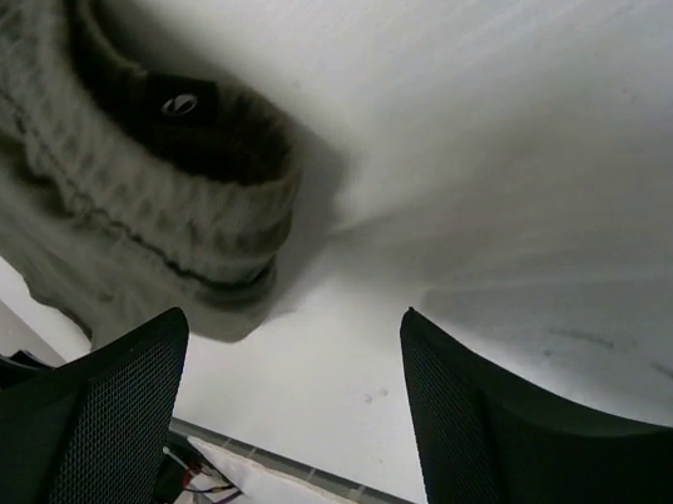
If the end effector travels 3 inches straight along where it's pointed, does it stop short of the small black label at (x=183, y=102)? No
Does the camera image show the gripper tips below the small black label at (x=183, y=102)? Yes
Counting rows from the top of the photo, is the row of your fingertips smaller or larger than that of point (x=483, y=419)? Smaller
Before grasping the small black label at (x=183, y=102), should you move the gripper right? No
